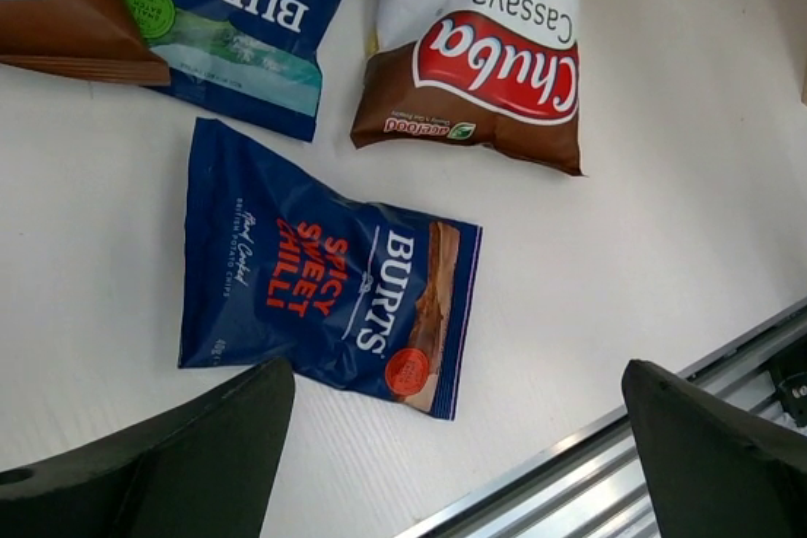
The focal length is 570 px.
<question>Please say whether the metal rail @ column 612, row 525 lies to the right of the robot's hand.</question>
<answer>yes</answer>
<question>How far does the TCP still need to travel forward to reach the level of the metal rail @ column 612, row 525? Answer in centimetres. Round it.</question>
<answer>Around 6 cm forward.</answer>
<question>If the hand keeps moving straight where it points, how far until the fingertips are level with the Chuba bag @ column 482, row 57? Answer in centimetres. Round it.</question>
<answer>Approximately 26 cm.</answer>
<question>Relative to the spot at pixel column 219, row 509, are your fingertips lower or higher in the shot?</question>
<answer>The fingertips are higher in the shot.</answer>
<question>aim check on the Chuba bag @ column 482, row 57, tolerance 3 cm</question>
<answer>no</answer>
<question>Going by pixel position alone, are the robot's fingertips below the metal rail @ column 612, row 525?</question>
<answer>No.</answer>
